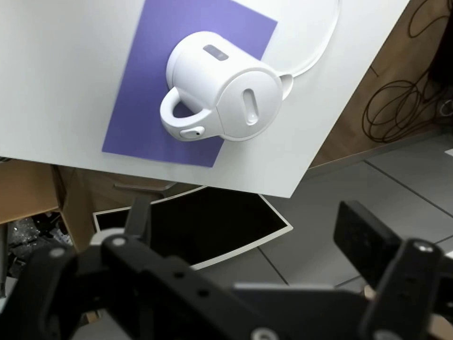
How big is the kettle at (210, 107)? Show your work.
True size ≈ 15.4 cm
Opposite edges: (192, 141), (242, 50)
Size in pixels = √((242 − 192)² + (141 − 50)²) = 104 px
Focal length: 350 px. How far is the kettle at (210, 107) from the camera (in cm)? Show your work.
Distance = focal length × true size ÷ size in pixels = 350 × 15.4 ÷ 104 = 51.8 cm
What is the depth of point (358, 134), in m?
2.045
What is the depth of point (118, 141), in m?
0.662
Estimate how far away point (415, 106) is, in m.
2.102
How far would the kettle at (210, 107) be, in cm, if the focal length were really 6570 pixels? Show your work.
Distance = focal length × true size ÷ size in pixels = 6570 × 15.4 ÷ 104 = 972.9 cm
